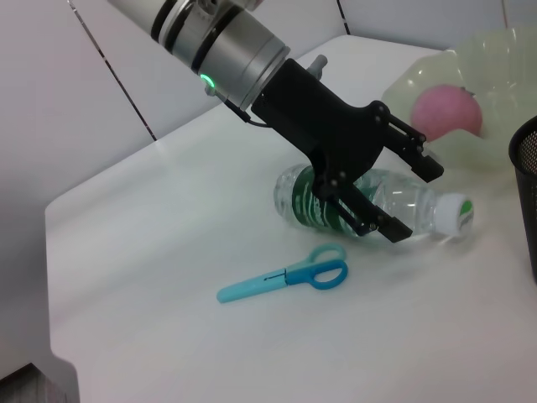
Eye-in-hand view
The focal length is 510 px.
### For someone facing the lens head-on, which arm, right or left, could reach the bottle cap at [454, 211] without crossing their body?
left

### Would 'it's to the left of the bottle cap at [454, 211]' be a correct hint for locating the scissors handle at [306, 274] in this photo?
yes

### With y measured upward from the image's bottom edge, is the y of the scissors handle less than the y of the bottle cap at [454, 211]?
yes

